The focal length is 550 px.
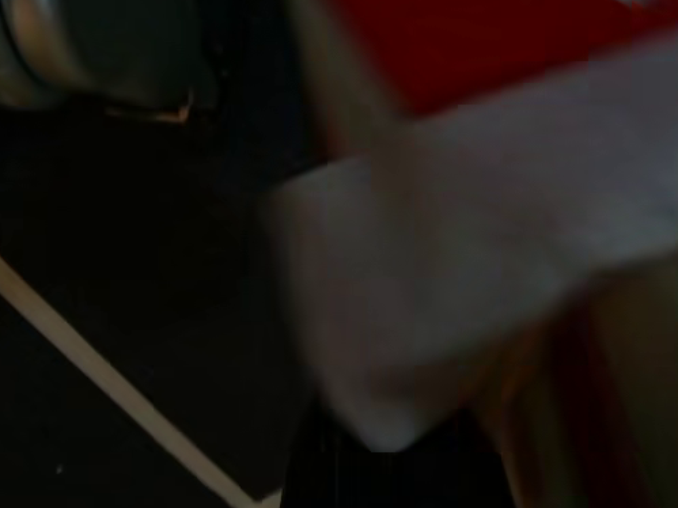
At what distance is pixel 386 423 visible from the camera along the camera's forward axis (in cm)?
7.1

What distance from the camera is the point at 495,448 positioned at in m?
0.075

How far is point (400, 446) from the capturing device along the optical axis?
7.1 cm

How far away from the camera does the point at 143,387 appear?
0.743 metres

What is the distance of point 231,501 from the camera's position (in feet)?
2.692

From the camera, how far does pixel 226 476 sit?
80.6cm

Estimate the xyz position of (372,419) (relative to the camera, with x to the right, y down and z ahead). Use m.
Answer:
(0.004, 0.021, 0.071)

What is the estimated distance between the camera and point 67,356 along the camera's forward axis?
2.346ft

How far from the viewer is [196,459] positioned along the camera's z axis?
2.593 ft

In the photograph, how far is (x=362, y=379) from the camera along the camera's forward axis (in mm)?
70
